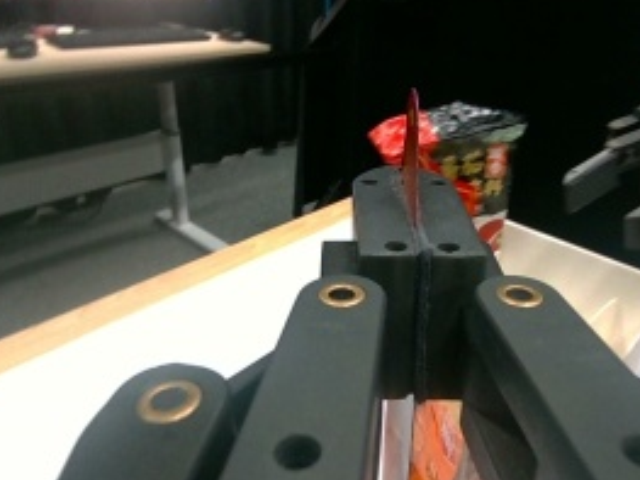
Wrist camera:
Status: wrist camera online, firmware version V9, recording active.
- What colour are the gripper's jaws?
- The gripper's jaws are dark grey, almost black.
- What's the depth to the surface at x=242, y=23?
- 247.9 centimetres
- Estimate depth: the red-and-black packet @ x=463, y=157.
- 47.5 centimetres
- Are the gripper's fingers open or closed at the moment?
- They are closed together, with something thin and reddish pinched between them.
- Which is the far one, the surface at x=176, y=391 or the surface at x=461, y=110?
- the surface at x=461, y=110
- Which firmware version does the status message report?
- V9
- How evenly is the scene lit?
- Unevenly, with a bright tabletop and a very dark background.
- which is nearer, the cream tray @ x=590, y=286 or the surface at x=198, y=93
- the cream tray @ x=590, y=286
